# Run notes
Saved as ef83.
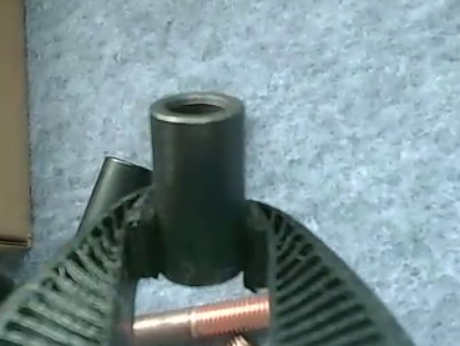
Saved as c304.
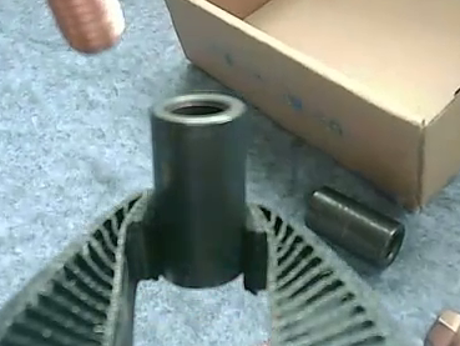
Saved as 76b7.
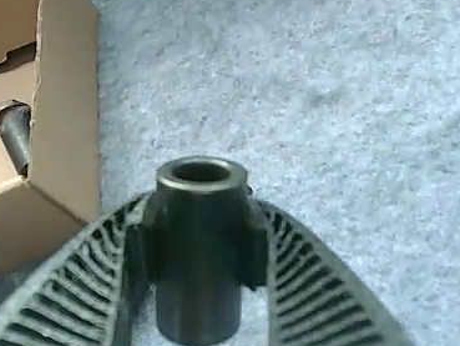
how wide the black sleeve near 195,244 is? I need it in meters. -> 0.023 m
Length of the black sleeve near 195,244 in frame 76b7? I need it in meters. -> 0.037 m
